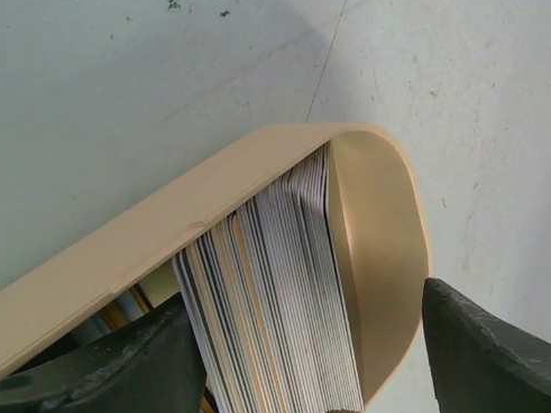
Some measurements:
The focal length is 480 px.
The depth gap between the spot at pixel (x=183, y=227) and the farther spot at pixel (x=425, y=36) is 11.6 centimeters.
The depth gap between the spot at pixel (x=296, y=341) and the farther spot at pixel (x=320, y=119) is 4.2 centimeters.
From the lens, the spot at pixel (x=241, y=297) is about 14.1 centimeters away.
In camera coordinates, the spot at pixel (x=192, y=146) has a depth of 16.2 centimeters.
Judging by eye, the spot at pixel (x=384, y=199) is 18.2 centimeters from the camera.
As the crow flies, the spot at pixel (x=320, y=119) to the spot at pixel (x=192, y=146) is 6.0 centimeters.
